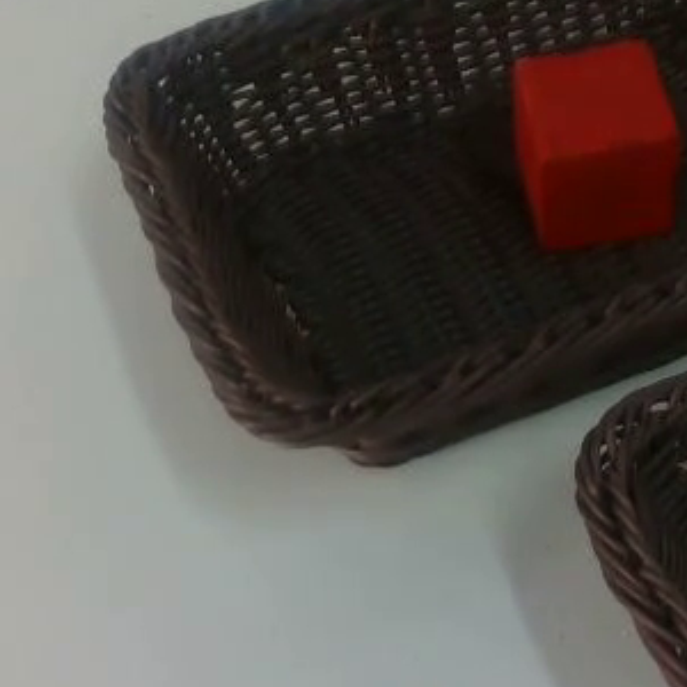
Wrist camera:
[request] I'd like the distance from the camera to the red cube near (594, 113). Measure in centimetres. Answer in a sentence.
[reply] The estimated depth of the red cube near (594, 113) from the camera is 48.1 cm.
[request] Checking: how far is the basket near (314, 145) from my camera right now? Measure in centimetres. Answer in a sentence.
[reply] In this image, the depth of the basket near (314, 145) is roughly 54.5 cm.
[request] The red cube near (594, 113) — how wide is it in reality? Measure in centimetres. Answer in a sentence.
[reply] The red cube near (594, 113) measures 5.4 cm across.
